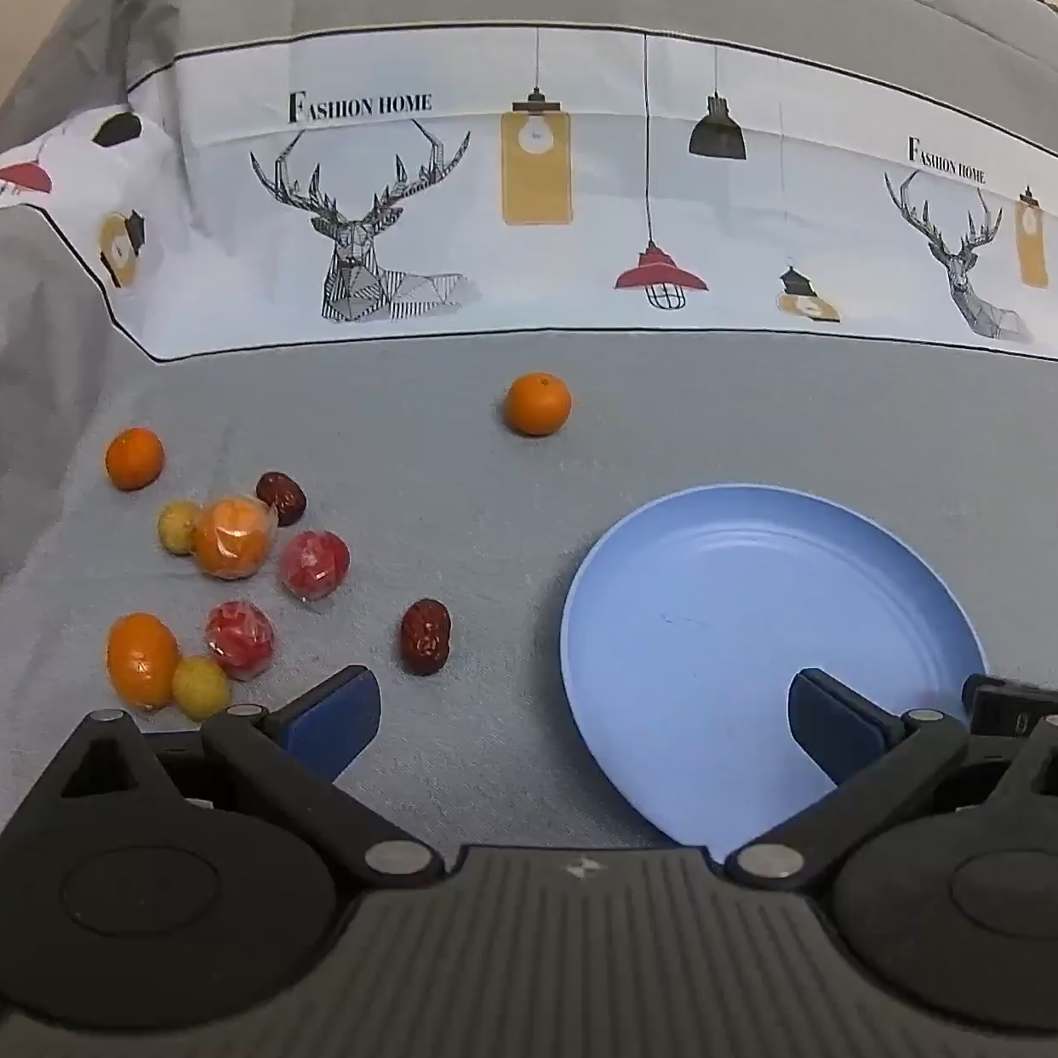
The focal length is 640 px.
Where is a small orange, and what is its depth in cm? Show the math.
Location: (538, 403)
Edges: (504, 404), (571, 404)
Span in pixels = 571 - 504 = 67 px
Physical span: about 4.0 cm
Depth = focal length * physical span / span in pixels = 640 * 4.0 / 67 = 38.2 cm
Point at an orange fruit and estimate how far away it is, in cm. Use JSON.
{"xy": [140, 649], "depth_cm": 21.0}
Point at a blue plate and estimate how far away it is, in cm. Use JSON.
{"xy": [699, 606], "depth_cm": 29.1}
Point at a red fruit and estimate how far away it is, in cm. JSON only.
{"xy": [240, 637], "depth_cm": 22.7}
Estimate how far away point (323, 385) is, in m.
0.39
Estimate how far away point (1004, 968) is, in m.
0.04
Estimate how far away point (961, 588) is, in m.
0.32
